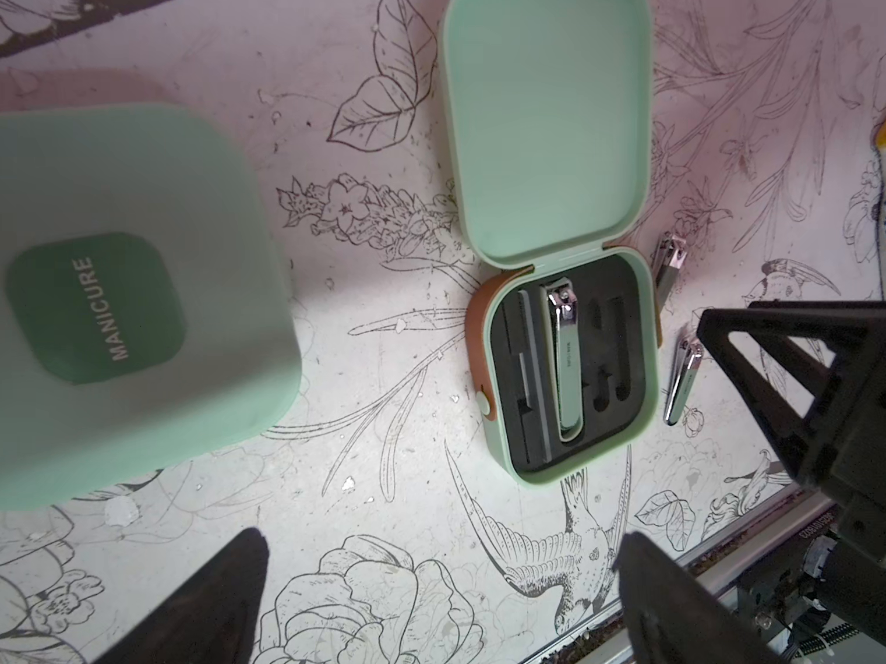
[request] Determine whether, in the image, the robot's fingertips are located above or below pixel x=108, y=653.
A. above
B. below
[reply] A.
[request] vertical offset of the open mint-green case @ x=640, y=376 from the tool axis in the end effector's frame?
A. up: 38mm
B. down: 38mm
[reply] B.
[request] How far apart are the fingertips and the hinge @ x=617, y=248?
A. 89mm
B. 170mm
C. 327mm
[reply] B.
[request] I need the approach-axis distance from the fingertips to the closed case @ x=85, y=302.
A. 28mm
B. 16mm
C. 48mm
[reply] C.
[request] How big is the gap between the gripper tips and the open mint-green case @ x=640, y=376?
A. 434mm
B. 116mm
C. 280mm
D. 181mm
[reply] D.
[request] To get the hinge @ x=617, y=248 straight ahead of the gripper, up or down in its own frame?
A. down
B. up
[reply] B.
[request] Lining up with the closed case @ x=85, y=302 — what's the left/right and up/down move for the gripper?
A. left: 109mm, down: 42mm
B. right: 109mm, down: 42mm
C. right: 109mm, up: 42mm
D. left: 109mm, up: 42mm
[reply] D.
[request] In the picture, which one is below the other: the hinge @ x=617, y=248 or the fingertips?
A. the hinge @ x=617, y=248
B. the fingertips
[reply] B.
